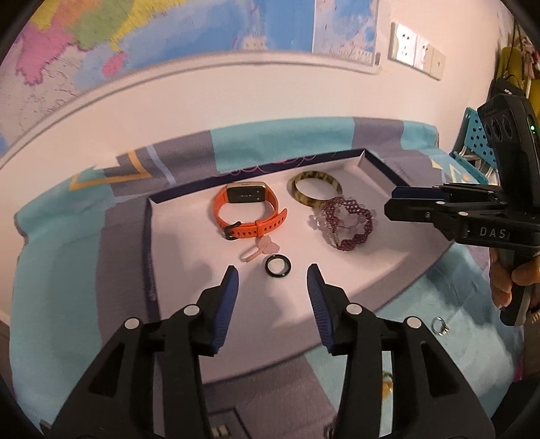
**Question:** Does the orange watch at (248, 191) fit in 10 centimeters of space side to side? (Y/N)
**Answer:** Y.

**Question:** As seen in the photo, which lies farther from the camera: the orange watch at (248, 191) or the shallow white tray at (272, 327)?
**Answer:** The orange watch.

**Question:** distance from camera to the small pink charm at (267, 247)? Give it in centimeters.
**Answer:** 18.4 centimeters.

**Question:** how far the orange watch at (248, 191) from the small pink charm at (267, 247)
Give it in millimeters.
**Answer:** 66 millimeters.

